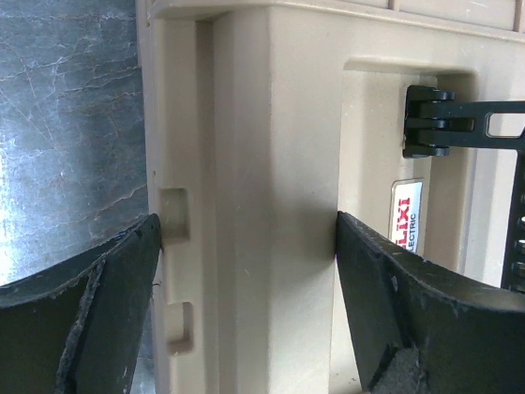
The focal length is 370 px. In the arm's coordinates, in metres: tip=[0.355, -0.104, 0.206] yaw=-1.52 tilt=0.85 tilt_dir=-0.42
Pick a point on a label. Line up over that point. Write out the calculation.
Label: pixel (405, 226)
Spot straight below the gripper: (246, 224)
Error right in the image ≈ 0.090 m
Error up in the image ≈ -0.013 m
Image right, in the arm's axes = (cos(yaw), sin(yaw)) = (cos(-1.52), sin(-1.52)) = (0.051, -0.999)
Image up, in the arm's axes = (-sin(yaw), cos(yaw)) = (0.999, 0.051)
Move = error right · image right + error up · image up = 0.090 · (0.051, -0.999) + (-0.013) · (0.999, 0.051) = (-0.008, -0.091) m
New position = tip + move = (0.355, -0.104) + (-0.008, -0.091) = (0.347, -0.195) m
Length of the move = √((-0.008)² + (-0.091)²) = 0.091 m
Lined up before the move (within 0.02 m)? 0.091 ≥ 0.02, so no
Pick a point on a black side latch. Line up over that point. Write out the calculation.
Black side latch: pixel (440, 123)
Spot straight below the gripper: (246, 224)
Error right in the image ≈ 0.091 m
Error up in the image ≈ 0.039 m
Image right, in the arm's axes = (cos(yaw), sin(yaw)) = (cos(-1.52), sin(-1.52)) = (0.051, -0.999)
Image up, in the arm's axes = (-sin(yaw), cos(yaw)) = (0.999, 0.051)
Move = error right · image right + error up · image up = 0.091 · (0.051, -0.999) + 0.039 · (0.999, 0.051) = (0.044, -0.089) m
New position = tip + move = (0.355, -0.104) + (0.044, -0.089) = (0.399, -0.193) m
Length of the move = √(0.044² + (-0.089)²) = 0.099 m
Lined up before the move (within 0.02 m)? 0.099 ≥ 0.02, so no
